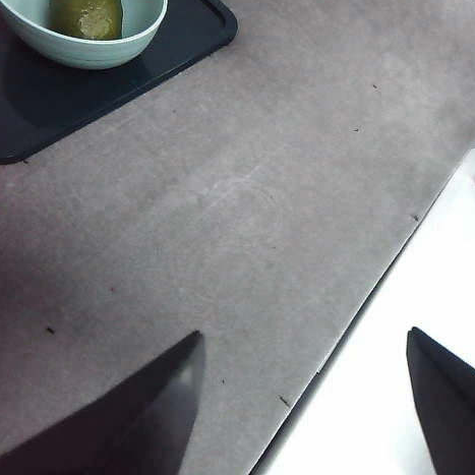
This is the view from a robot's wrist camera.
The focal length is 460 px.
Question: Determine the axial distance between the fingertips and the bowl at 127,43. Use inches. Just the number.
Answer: 10.2

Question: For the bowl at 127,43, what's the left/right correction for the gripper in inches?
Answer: 5.2 to the left

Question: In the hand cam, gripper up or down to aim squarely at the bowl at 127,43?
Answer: up

